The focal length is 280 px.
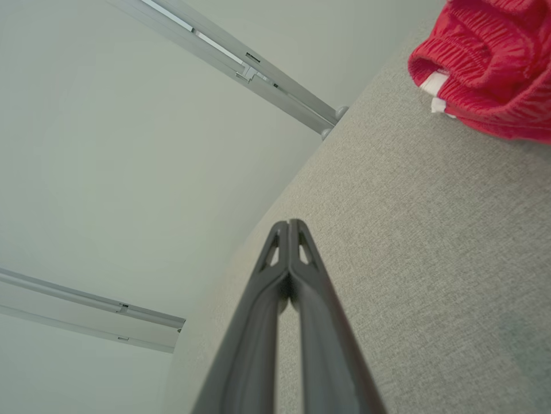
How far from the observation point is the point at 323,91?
59.2cm

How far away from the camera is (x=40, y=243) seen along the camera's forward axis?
802mm

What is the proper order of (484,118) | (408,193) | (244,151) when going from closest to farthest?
(484,118), (408,193), (244,151)

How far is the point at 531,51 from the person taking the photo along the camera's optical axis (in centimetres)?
12.4

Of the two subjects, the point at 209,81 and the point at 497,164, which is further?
the point at 209,81

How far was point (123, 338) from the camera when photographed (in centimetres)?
93.2

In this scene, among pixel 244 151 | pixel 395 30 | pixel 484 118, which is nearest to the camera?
pixel 484 118

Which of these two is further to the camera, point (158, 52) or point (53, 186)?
point (53, 186)

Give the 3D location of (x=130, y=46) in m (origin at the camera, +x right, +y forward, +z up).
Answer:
(-0.280, 0.538, 0.308)

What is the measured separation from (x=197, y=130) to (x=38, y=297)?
0.786 meters

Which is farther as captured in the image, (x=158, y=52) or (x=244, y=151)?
(x=244, y=151)

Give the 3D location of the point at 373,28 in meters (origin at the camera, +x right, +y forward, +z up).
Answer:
(0.184, 0.522, 0.335)

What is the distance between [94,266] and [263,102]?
2.330ft

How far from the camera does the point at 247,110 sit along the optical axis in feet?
2.018

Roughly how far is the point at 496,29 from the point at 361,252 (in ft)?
0.549

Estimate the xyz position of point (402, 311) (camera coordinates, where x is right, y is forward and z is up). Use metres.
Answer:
(0.082, 0.182, -0.068)

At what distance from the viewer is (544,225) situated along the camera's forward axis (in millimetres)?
135

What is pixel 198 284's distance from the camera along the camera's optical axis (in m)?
0.932

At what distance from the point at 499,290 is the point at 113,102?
0.702 metres

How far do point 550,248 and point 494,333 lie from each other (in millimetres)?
49

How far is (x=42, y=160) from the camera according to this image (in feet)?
2.178

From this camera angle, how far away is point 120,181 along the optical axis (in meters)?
0.706

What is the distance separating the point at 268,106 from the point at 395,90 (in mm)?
357
